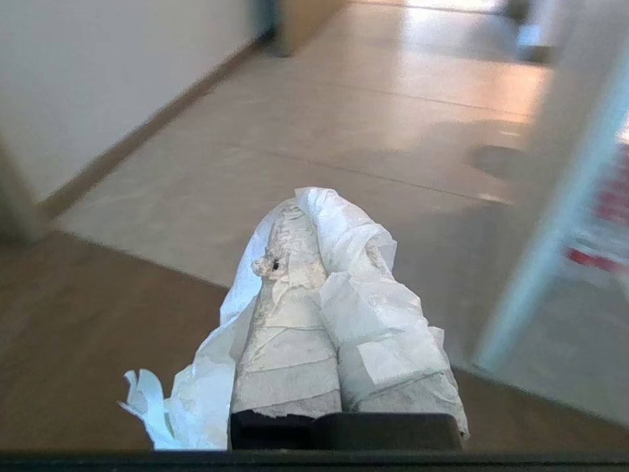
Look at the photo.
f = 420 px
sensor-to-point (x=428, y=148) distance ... 1.57 m
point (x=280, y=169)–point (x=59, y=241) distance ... 0.74 m
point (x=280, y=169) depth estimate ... 1.47 m
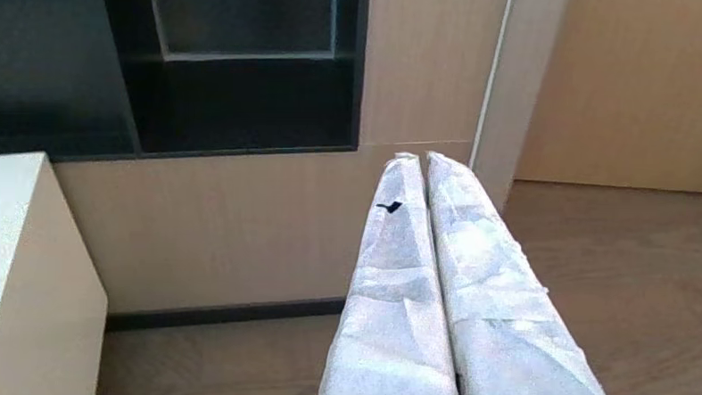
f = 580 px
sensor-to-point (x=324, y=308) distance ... 1.03 m
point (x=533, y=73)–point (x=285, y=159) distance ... 0.34 m
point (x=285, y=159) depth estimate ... 0.79 m
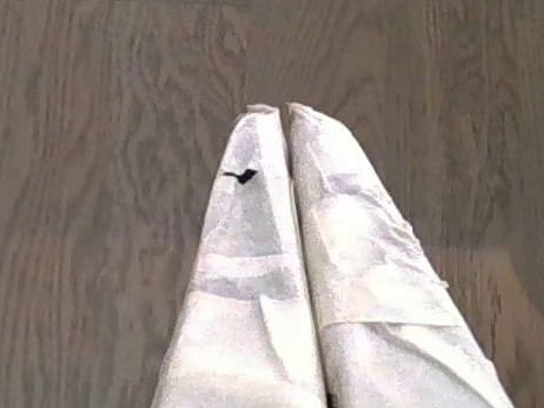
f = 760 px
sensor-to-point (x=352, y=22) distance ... 0.73 m
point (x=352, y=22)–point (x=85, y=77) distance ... 0.26 m
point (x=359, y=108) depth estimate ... 0.71 m
